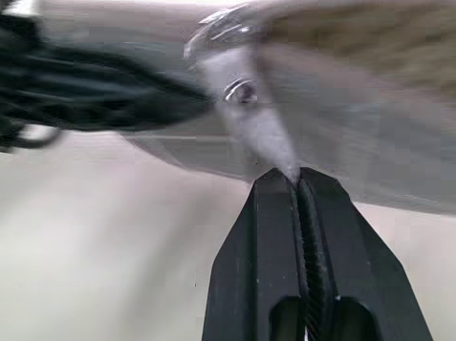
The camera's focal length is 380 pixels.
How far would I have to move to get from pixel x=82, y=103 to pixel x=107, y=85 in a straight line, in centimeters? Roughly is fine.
~1 cm

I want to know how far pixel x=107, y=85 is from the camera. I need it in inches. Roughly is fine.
~4 in

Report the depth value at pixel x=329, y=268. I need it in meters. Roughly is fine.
~0.06 m

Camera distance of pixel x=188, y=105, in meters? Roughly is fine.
~0.11 m

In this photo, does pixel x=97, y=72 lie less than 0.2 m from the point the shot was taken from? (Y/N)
Y

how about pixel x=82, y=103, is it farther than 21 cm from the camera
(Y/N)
N

